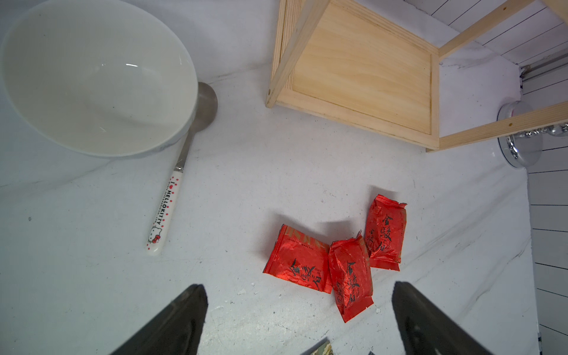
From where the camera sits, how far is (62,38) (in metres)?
0.155

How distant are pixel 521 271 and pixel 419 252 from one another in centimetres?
33.0

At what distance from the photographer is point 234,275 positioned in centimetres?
23.0

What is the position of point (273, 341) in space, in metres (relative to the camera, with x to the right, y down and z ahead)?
(-0.023, 0.184, 0.240)

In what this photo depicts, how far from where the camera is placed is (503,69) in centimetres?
48.8

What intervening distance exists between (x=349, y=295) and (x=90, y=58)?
1.136 feet

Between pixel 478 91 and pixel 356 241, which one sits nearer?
pixel 356 241

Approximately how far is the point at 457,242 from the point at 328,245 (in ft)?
0.921

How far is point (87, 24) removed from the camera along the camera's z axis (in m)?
0.159

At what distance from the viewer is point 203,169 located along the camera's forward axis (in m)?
0.227

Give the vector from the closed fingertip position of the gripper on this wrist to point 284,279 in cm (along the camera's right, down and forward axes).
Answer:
(-0.9, 5.9, 13.4)

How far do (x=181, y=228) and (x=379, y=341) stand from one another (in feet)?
0.672

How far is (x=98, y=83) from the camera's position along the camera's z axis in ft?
0.627

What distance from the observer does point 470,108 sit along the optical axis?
423 mm

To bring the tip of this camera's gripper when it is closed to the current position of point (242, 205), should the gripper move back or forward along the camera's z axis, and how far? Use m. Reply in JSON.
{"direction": "forward", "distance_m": 0.144}

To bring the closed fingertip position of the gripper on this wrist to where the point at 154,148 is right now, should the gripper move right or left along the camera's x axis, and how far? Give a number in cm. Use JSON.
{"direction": "left", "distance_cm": 11.2}

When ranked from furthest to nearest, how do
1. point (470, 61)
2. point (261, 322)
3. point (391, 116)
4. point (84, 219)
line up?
point (470, 61) → point (391, 116) → point (261, 322) → point (84, 219)

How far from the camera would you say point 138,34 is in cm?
17.3

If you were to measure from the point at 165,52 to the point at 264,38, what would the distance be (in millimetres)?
138

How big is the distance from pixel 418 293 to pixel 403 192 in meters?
0.299

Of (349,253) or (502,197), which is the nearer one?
(349,253)

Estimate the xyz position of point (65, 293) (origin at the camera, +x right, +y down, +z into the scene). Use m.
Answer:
(-0.203, 0.097, 0.178)

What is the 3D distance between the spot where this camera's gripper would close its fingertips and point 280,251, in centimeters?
13.8

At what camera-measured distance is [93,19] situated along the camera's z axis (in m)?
0.158

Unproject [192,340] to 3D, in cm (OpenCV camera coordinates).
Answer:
(-4.1, 6.2, 8.1)

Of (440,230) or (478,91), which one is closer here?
(440,230)

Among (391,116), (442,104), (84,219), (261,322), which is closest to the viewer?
(84,219)
